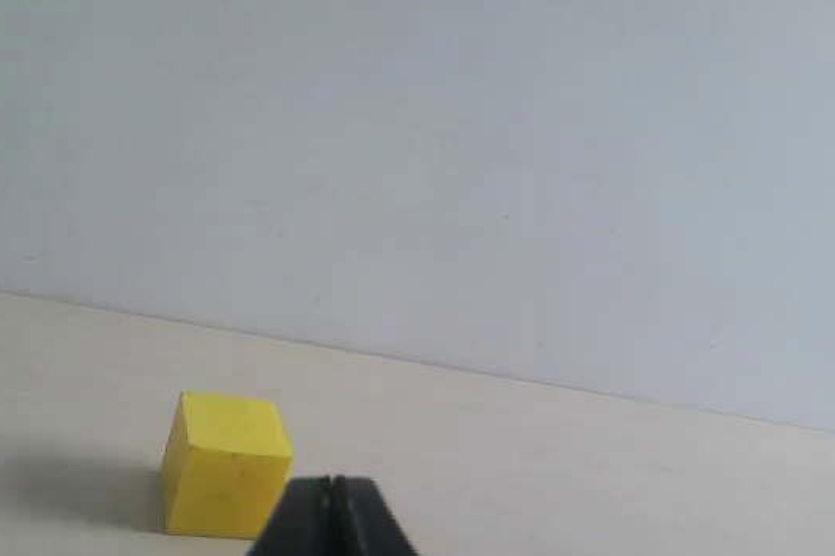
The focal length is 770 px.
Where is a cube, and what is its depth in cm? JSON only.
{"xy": [226, 463], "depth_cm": 43.2}
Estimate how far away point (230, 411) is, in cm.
47.0
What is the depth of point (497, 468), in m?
0.607
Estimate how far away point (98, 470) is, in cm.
47.7
